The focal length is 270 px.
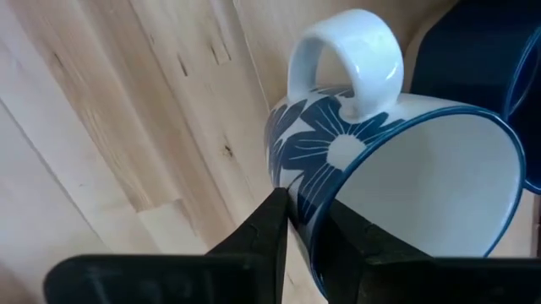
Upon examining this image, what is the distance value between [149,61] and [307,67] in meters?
0.15

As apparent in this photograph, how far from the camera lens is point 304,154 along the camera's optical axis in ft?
0.33

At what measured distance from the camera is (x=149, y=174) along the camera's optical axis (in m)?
0.25

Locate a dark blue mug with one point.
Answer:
[478,51]

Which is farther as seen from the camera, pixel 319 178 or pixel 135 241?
pixel 135 241

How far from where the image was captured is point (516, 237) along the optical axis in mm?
336

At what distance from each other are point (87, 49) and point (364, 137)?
0.722 feet

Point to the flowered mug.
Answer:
[381, 152]

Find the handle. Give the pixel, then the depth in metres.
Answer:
(347, 58), 0.085 metres

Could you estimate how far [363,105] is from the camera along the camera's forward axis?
0.291 feet

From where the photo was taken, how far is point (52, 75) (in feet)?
0.68

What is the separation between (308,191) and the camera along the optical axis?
89 mm

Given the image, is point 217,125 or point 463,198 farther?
point 217,125

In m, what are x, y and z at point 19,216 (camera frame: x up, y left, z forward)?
(-0.057, 0.230, 0.245)

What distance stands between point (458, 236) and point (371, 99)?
8.7 cm

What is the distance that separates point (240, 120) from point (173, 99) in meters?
0.06

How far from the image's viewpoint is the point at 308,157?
9.9cm

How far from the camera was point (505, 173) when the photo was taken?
0.11 metres

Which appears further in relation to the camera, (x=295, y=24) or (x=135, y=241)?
(x=135, y=241)

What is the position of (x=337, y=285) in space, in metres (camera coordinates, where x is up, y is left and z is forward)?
(-0.036, -0.018, 0.075)
